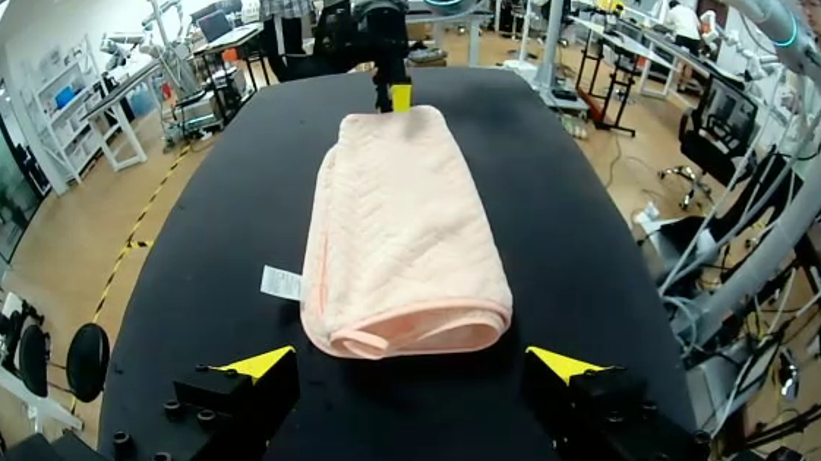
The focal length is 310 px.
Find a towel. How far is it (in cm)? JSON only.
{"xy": [400, 239], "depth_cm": 28.1}
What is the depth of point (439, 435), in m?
0.21
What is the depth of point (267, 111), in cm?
57.8
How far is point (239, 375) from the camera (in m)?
0.07
